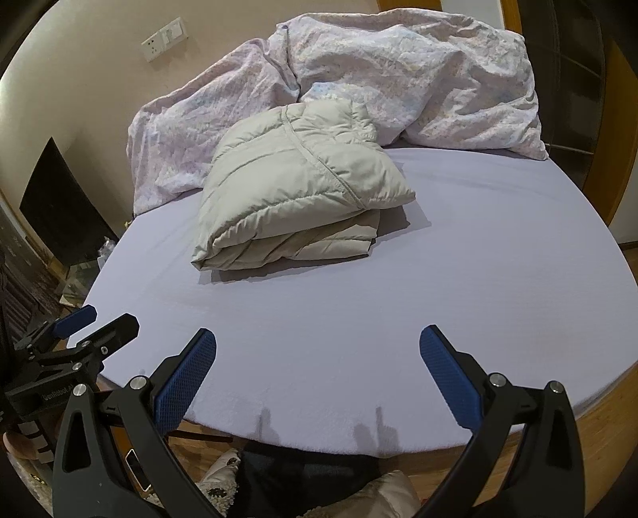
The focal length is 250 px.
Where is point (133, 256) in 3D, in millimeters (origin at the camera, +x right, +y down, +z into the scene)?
(-430, -6, 462)

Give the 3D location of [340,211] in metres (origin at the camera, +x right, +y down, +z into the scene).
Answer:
(0.027, -0.055, 0.284)

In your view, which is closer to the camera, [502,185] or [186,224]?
[502,185]

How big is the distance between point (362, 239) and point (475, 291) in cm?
15.3

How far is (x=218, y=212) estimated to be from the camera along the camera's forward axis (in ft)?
0.957

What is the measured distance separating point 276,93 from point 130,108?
61.2cm

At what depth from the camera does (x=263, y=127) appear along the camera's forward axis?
366 mm

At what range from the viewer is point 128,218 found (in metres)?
0.976

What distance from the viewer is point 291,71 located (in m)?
0.441

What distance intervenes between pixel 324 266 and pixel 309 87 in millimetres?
422

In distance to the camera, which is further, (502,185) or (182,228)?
(182,228)

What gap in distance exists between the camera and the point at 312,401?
20.9 cm

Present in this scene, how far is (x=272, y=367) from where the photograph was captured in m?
0.241

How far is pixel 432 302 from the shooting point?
246 mm

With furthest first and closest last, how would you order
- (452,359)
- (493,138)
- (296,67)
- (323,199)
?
(296,67) > (493,138) > (323,199) > (452,359)

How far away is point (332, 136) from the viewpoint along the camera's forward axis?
1.071 feet

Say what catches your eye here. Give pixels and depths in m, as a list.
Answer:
- duvet (419, 75): 0.353 m

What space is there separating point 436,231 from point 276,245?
0.708 feet
